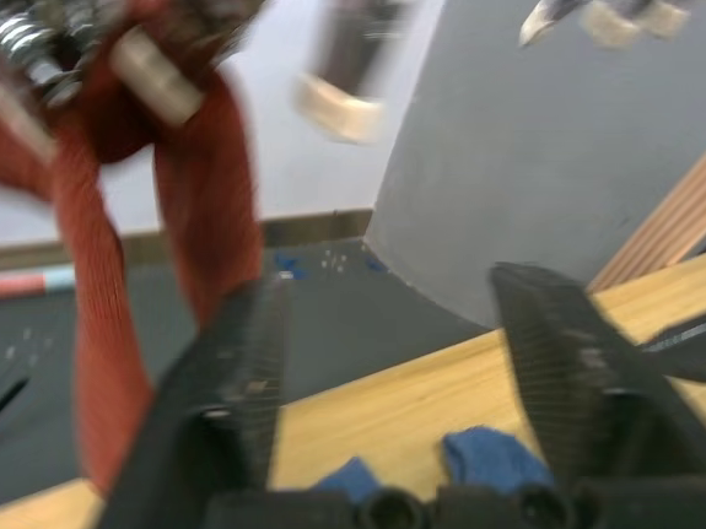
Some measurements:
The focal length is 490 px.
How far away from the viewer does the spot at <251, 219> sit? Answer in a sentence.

Relative to the camera, the spot at <251, 219> sits at a depth of 6.7 inches.

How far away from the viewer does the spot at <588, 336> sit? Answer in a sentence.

Relative to the camera, the spot at <588, 336> sits at a depth of 2.8 inches.

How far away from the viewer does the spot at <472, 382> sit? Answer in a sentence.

Relative to the camera, the spot at <472, 382> sits at a depth of 11.7 inches.

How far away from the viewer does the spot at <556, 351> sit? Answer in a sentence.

Relative to the camera, the spot at <556, 351> sits at a depth of 2.8 inches.

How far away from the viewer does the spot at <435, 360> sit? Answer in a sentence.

Relative to the camera, the spot at <435, 360> sits at a depth of 11.9 inches.

